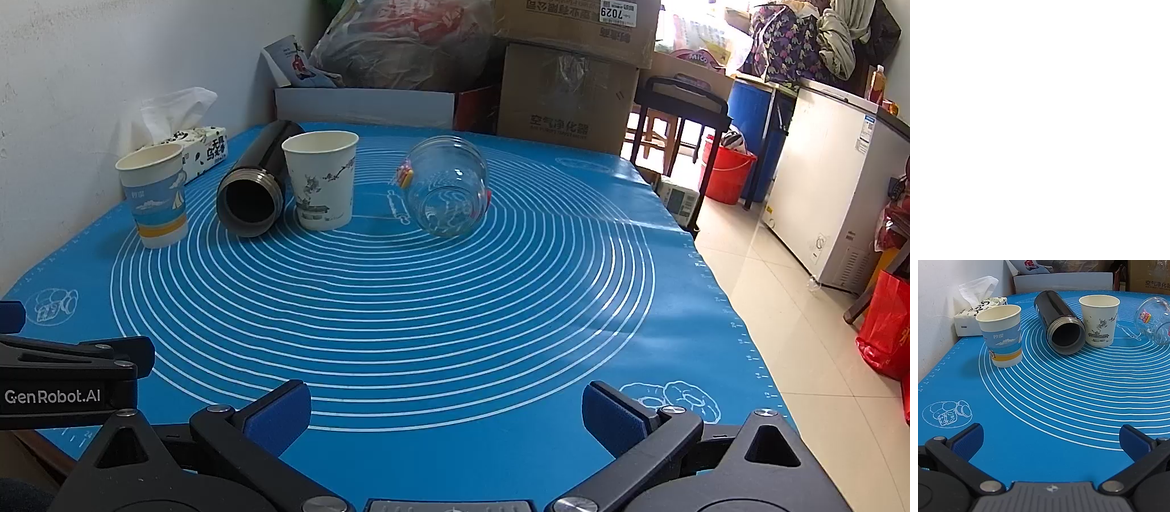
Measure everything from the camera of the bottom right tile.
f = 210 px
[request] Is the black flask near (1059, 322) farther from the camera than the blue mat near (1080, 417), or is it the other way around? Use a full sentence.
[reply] For the black flask near (1059, 322) versus the blue mat near (1080, 417), the deeper object is the black flask.
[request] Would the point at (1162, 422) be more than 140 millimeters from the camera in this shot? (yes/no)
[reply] Yes
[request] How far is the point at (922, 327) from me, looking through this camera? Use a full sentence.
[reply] Along the camera's viewing axis, the point at (922, 327) is 34.5 centimeters out.
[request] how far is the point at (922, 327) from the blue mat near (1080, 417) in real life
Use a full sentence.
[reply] A string stretched from the blue mat near (1080, 417) to the point at (922, 327) would measure 33.5 centimeters.
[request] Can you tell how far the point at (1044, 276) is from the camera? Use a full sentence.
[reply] Seen from the camera, the point at (1044, 276) lies at a depth of 67.1 centimeters.
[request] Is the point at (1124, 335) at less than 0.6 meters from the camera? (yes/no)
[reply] Yes
